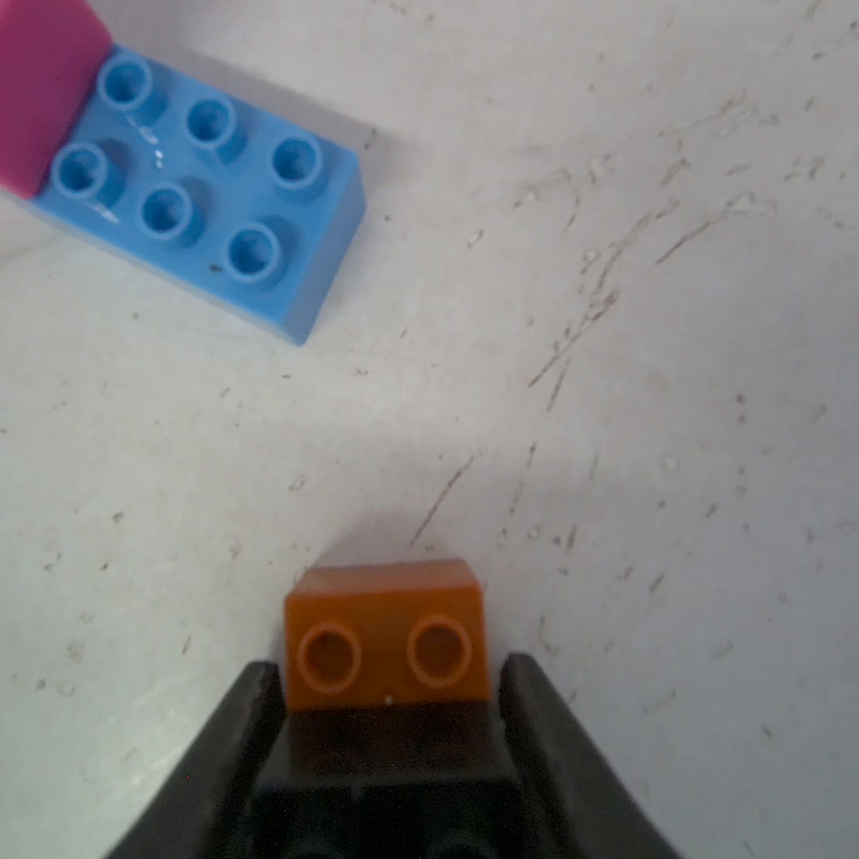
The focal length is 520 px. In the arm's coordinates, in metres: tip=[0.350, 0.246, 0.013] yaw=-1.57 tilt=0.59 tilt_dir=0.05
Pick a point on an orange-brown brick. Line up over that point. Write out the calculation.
Orange-brown brick: pixel (383, 629)
Where the gripper would land: (390, 688)
Gap right in the picture ≈ 0.000 m
Gap up in the picture ≈ 0.014 m
Picture right, in the arm's axes = (cos(yaw), sin(yaw)) = (cos(-1.57), sin(-1.57)) = (0.001, -1.000)
Picture up, in the arm's axes = (-sin(yaw), cos(yaw)) = (1.000, 0.001)
Move = gap right · picture right + gap up · picture up = 0.000 · (0.001, -1.000) + 0.014 · (1.000, 0.001) = (0.014, 0.000) m
Target = tip + move = (0.350, 0.246) + (0.014, 0.000) = (0.364, 0.246) m
Distance to move = √(0.014² + 0.000²) = 0.014 m
Lined up before moving (within 0.02 m)? 0.014 < 0.02, so yes
